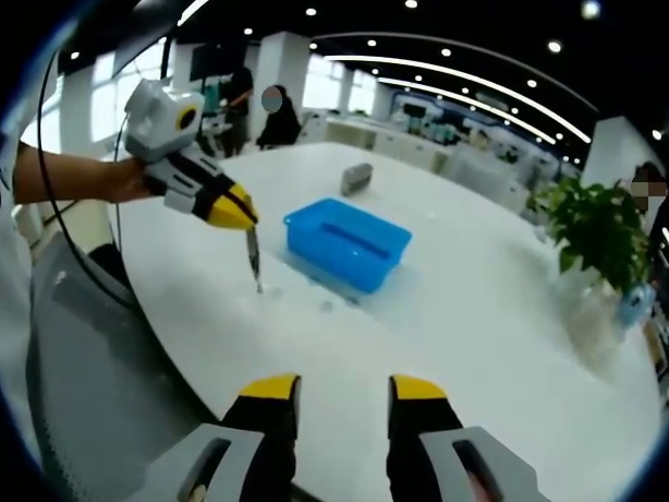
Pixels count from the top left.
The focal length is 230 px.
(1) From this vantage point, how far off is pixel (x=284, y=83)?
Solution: I'd say 290.0 centimeters.
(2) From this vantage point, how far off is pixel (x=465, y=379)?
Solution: I'd say 20.7 centimeters.
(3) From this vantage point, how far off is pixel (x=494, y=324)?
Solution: I'd say 28.1 centimeters.
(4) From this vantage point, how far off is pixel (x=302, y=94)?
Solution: I'd say 331.3 centimeters.
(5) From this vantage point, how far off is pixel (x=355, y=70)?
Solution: I'd say 408.2 centimeters.
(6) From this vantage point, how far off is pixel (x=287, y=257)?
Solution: I'd say 34.8 centimeters.
